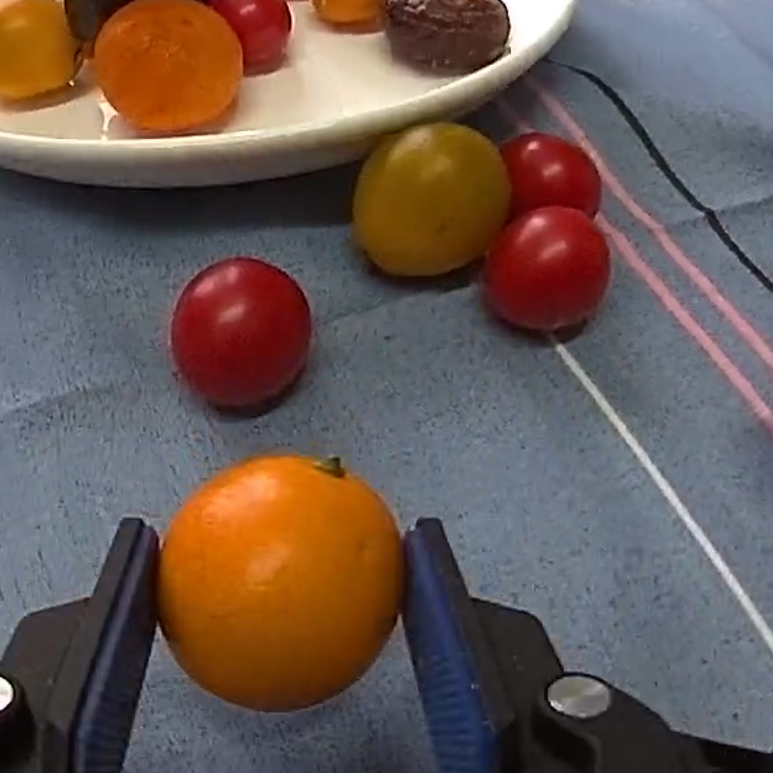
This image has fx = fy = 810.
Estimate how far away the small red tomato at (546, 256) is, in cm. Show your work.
Physical size ≈ 2.9 cm
Endpoints: (546, 207), (546, 331)
Apparent size = 331 − 207 = 124 px
Depth = focal length × physical size ÷ apparent size = 810 × 2.9 ÷ 124 = 18.9 cm
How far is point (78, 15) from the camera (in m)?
0.231
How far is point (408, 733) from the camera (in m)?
0.133
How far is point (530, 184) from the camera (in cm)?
19.9
